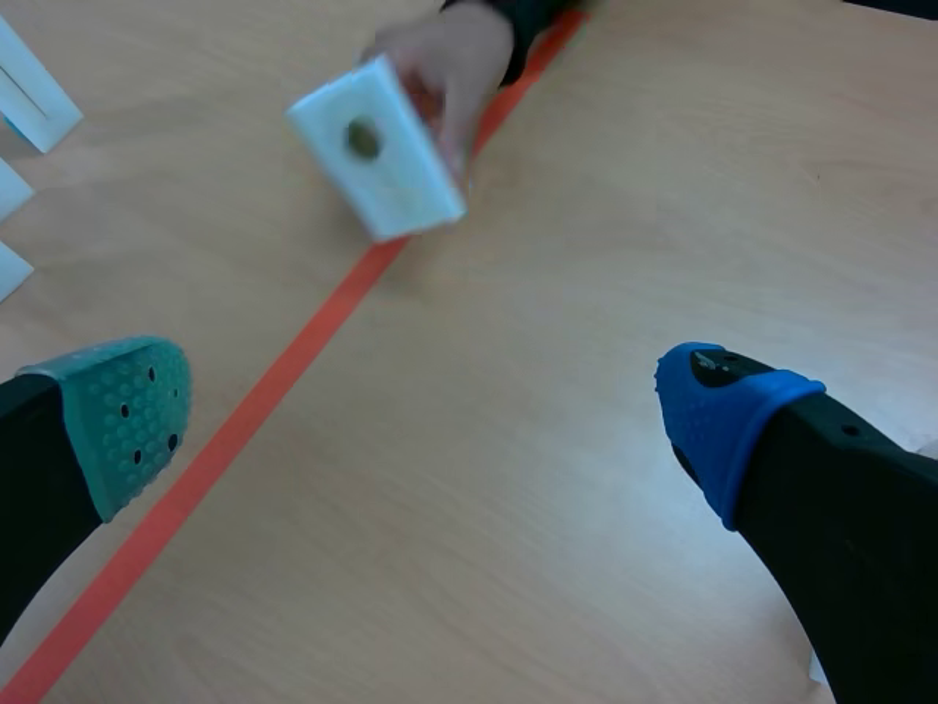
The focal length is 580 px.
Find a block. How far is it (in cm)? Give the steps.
Position in the image: (359, 125)
Edges: (332, 81), (418, 231)
Span in the image = √((418 − 332)² + (231 − 81)²) = 173 px
Real span ≈ 8.6 cm
Depth = focal length × real span ÷ span in the image = 580 × 8.6 ÷ 173 = 28.8 cm
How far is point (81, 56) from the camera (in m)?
0.512
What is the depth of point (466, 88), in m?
0.329
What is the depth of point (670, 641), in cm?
26.4
